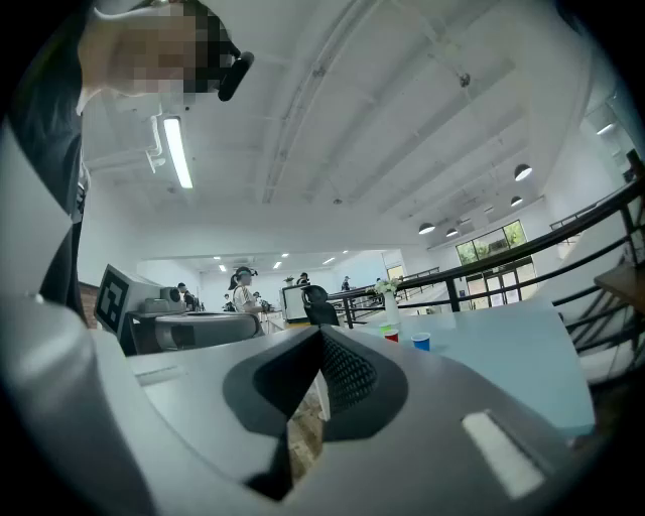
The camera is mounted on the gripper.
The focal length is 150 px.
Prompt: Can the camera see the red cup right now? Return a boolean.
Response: true

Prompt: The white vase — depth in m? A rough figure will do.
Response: 1.0 meters

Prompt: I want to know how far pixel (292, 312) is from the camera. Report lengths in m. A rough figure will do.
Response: 1.9 meters

